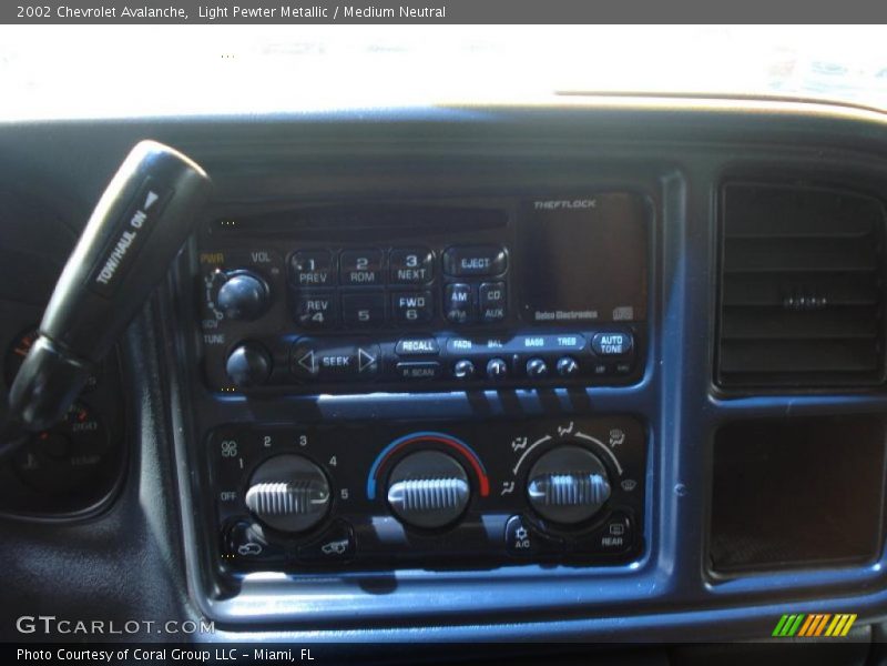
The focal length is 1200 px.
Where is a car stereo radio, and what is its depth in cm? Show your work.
Pixel: (426, 295)
Endpoints: (200, 305), (645, 285)
Apparent size = √((645 - 200)² + (305 - 285)²) = 445 px
Real size ≈ 19.4 cm
Depth = focal length · real size / apparent size = 1200 · 19.4 / 445 = 52.3 cm
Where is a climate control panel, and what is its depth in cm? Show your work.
Pixel: (428, 495)
Endpoints: (212, 498), (641, 488)
Apparent size = √((641 - 212)² + (498 - 488)²) = 429 px
Real size ≈ 19.4 cm
Depth = focal length · real size / apparent size = 1200 · 19.4 / 429 = 54.3 cm
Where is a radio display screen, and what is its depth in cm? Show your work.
Pixel: (583, 259)
Endpoints: (518, 294), (649, 225)
Apparent size = √((649 - 518)² + (294 - 225)²) = 148 px
Real size ≈ 6.5 cm
Depth = focal length · real size / apparent size = 1200 · 6.5 / 148 = 52.7 cm
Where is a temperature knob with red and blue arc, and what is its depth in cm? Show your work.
Pixel: (427, 478)
Endpoints: (367, 478), (488, 480)
Apparent size = √((488 - 367)² + (480 - 478)²) = 121 px
Real size ≈ 5.4 cm
Depth = focal length · real size / apparent size = 1200 · 5.4 / 121 = 53.6 cm
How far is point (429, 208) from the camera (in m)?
0.523
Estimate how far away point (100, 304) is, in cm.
47.4
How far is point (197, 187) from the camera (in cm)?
47.2
